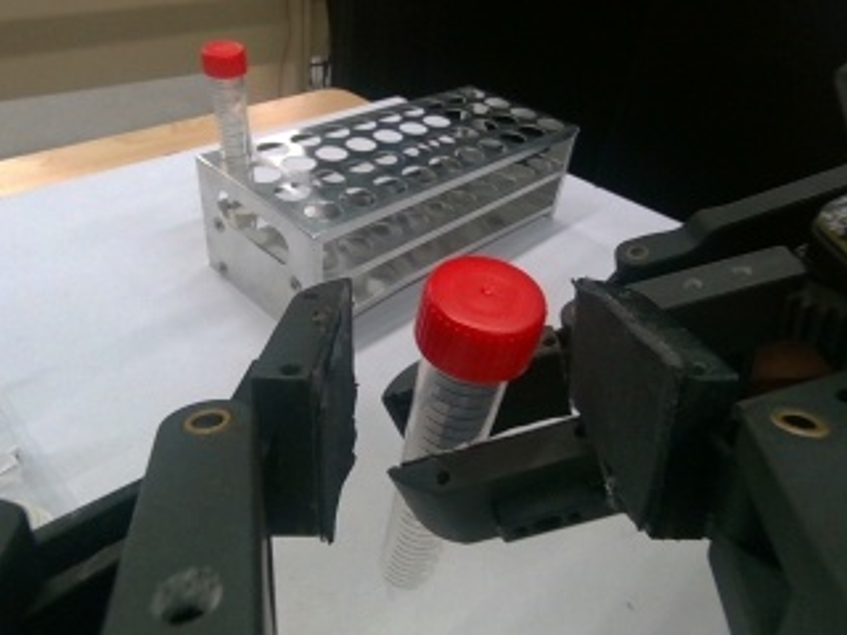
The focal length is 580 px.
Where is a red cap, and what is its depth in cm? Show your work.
Pixel: (480, 313)
Edge pixels: (422, 304), (537, 335)
Apparent size = √((537 − 422)² + (335 − 304)²) = 119 px
Physical size ≈ 2.0 cm
Distance from the camera = focal length × physical size / apparent size = 580 × 2.0 / 119 = 9.7 cm
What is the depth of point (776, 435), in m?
0.061
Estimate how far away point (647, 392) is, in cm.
7.4
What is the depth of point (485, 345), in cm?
9.2
